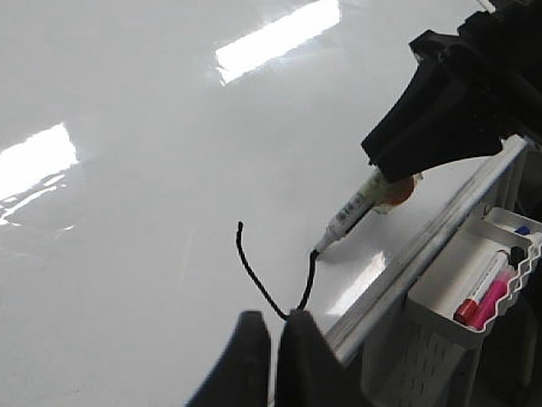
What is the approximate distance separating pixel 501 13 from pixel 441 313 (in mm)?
368

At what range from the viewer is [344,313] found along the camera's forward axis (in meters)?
0.38

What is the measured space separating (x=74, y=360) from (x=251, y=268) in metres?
0.12

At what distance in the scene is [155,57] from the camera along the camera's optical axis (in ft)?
1.33

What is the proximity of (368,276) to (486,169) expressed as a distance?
0.22 m

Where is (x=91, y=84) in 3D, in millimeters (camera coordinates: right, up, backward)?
(-111, 74, -367)

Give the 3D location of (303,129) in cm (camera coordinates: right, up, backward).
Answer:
(2.5, 5.7, -45.3)

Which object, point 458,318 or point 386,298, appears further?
point 458,318

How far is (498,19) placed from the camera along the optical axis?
0.33 m

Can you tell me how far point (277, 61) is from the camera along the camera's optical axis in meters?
0.48

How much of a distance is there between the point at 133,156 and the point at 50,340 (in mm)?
120

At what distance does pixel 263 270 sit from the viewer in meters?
0.36

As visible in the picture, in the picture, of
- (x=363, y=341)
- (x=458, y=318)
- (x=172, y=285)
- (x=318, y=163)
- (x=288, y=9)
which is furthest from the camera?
(x=458, y=318)

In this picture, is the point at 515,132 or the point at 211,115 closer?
the point at 515,132

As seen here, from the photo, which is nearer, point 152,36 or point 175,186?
point 175,186

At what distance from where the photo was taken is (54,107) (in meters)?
0.34

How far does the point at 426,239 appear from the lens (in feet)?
1.52

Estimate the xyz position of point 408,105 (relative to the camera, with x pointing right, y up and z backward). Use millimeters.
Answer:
(84, 60, -360)

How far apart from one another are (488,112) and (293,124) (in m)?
0.16

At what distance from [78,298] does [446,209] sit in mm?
321

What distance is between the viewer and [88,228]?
31.7cm

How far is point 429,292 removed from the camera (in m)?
0.65

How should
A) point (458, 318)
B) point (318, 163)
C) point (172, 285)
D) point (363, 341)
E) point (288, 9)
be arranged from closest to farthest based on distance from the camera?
point (172, 285) → point (363, 341) → point (318, 163) → point (288, 9) → point (458, 318)
